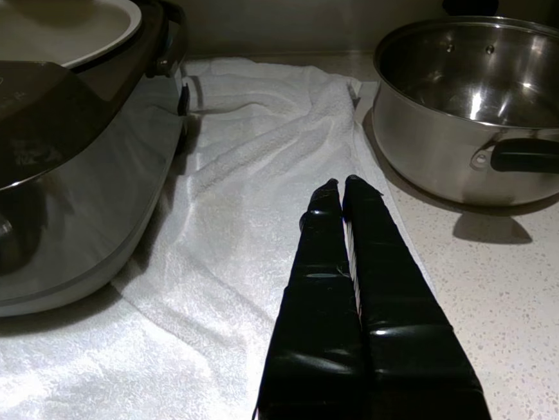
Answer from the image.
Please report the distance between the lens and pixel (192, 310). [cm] About 34.8cm
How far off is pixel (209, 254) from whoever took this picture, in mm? About 387mm
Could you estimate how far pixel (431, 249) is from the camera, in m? About 0.375m
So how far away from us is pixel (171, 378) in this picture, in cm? About 31.0cm
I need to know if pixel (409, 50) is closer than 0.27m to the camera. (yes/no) No
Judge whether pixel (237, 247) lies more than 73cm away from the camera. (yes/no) No
